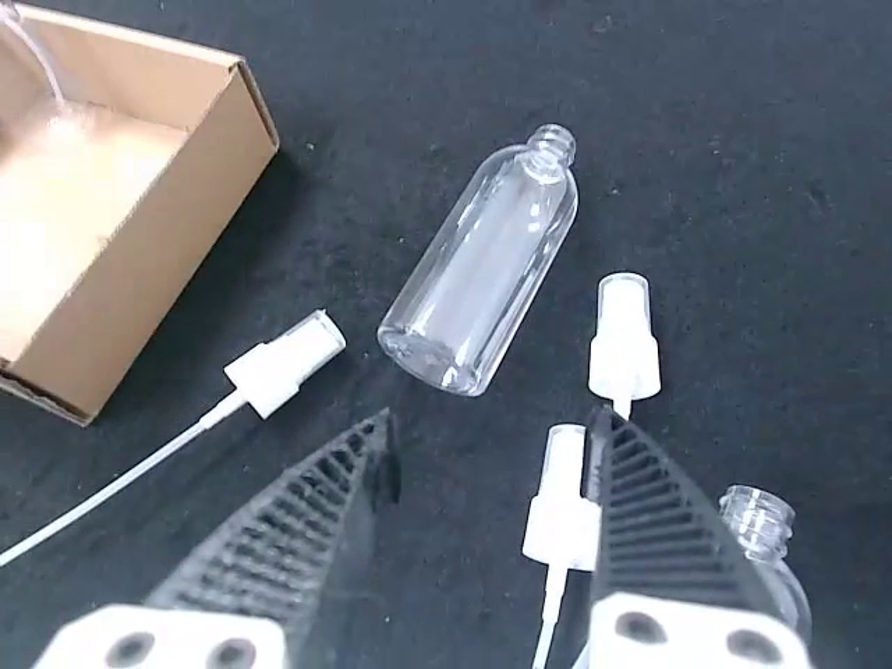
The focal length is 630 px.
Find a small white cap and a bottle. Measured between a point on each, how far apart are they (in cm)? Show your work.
Small white cap: pixel (268, 375), depth ≈ 21.6 cm
Bottle: pixel (448, 331), depth ≈ 20.2 cm
Offset across the image ≈ 6.3 cm
Depth offset = 21.6 − 20.2 = 1.4 cm
Straight-line distance = √(offset across the image² + depth offset²) = √(6.3² + 1.4²) = 6.5 cm
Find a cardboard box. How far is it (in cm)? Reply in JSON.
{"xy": [144, 233], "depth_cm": 22.2}
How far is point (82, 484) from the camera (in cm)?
22.6
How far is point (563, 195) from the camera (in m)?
0.226
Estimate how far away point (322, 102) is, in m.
0.286
